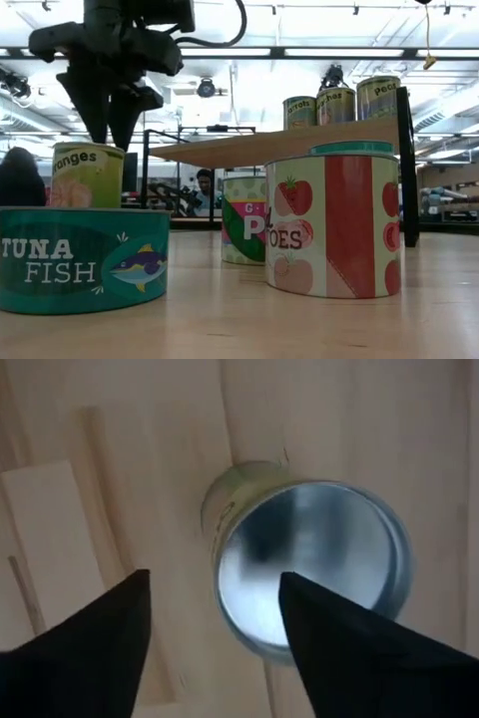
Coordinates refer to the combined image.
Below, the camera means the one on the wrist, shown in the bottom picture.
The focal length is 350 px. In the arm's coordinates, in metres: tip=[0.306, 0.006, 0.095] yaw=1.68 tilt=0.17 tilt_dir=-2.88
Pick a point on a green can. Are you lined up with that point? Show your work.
Green can: pixel (307, 564)
Where the gripper would land: (221, 580)
Gap right in the picture ≈ 0.030 m
Gap up in the picture ≈ 0.005 m
Picture right, in the arm's axes = (cos(yaw), sin(yaw)) = (cos(1.68), sin(1.68)) = (-0.109, 0.994)
Picture up, in the arm's axes = (-sin(yaw), cos(yaw)) = (-0.994, -0.109)
Move = gap right · picture right + gap up · picture up = 0.030 · (-0.109, 0.994) + 0.005 · (-0.994, -0.109) = (-0.008, 0.029) m
New position = tip + move = (0.306, 0.006) + (-0.008, 0.029) = (0.298, 0.035) m
Length of the move = √((-0.008)² + 0.029²) = 0.030 m
Lined up (within 0.02 m)? 0.030 ≥ 0.02, so no
